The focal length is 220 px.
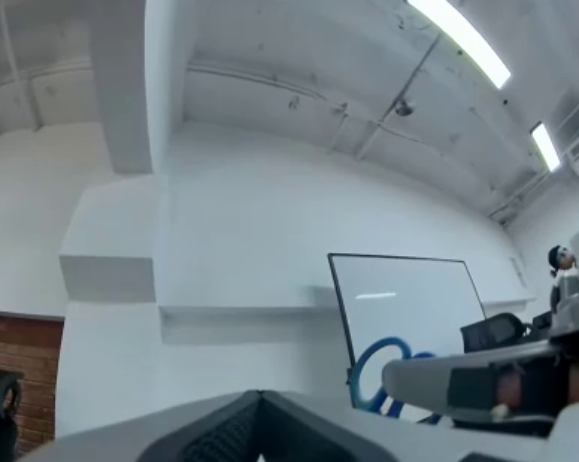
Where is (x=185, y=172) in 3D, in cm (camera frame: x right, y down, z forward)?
(-66.5, -40.7, 140.0)

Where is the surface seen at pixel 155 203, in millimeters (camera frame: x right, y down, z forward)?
(-607, -149, 948)

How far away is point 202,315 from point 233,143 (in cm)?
136.9

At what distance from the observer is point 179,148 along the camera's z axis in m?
1.536

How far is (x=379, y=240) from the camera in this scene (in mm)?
1705

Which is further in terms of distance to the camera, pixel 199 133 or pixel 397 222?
pixel 397 222

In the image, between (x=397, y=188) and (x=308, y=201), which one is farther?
(x=397, y=188)

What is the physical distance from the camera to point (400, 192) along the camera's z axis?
7.837ft

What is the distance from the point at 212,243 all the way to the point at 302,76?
1.726 m

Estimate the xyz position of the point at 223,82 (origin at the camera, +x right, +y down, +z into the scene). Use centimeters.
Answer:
(-48.8, -119.8, 165.0)

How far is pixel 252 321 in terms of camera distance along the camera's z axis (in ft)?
3.597

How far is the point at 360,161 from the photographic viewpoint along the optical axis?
2.430 metres

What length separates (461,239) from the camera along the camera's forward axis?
2461mm

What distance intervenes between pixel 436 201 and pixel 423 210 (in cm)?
57.2

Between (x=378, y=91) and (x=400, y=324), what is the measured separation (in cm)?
214.9

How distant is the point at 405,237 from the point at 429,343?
1048 millimetres

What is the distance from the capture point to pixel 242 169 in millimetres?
1619

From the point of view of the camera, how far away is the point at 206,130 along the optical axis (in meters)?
1.795

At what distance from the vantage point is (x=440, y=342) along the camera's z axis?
1049 mm

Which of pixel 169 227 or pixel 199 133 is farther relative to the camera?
pixel 199 133

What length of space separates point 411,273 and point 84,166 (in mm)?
2228

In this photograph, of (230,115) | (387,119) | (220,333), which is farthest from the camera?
(387,119)

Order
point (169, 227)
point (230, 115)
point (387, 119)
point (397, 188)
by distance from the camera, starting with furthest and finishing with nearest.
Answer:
point (397, 188) → point (387, 119) → point (230, 115) → point (169, 227)
